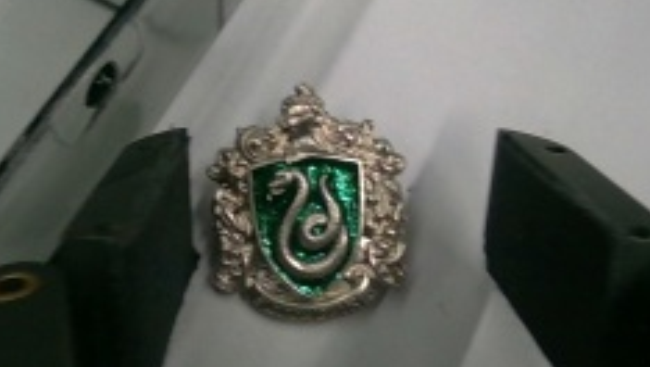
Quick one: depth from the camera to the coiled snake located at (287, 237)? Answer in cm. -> Looks like 10.3 cm.
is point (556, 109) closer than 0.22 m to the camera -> Yes.
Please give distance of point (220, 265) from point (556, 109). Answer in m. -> I get 0.077 m.
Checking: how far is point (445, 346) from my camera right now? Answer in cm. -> Close to 11.1 cm.
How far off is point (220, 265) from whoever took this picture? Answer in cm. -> It's roughly 10.6 cm from the lens.
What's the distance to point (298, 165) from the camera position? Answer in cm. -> Somewhere near 10.3 cm.
